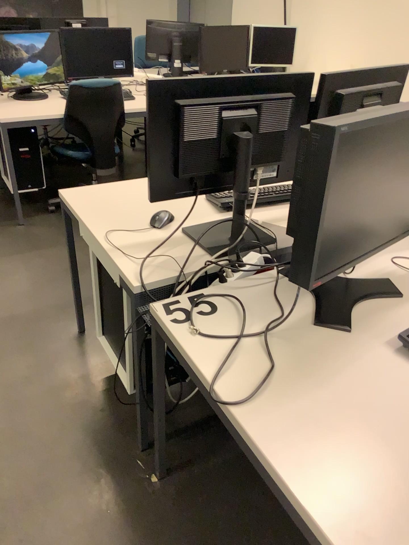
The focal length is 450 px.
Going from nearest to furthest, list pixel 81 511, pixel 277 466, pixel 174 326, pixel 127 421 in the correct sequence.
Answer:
pixel 277 466 → pixel 174 326 → pixel 81 511 → pixel 127 421

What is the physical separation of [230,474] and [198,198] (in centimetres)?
105

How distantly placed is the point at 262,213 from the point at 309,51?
3338mm

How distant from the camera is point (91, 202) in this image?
1.76 m

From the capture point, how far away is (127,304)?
4.95 ft

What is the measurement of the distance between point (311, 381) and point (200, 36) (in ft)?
12.0

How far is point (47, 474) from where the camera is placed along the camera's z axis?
5.12ft

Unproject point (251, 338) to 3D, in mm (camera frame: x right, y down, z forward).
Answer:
(117, 176, 1106)

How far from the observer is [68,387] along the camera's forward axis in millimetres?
1900

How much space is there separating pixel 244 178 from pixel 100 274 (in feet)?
2.20

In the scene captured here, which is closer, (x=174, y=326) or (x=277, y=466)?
(x=277, y=466)

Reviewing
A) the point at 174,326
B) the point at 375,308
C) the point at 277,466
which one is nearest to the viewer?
the point at 277,466

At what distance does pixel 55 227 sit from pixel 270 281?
2.26 m

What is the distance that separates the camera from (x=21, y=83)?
3.27 m

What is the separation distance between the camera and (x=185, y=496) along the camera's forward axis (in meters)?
1.51

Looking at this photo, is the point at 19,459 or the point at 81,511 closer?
the point at 81,511

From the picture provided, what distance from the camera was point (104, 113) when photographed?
2.98 metres

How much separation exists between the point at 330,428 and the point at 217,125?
3.02 ft

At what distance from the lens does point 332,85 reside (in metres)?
1.49

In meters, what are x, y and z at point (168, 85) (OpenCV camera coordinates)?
(-0.10, -0.50, 1.24)

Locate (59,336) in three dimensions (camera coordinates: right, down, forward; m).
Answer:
(-0.69, 0.34, 2.18)

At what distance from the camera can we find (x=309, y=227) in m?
0.95

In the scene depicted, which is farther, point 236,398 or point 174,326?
point 174,326
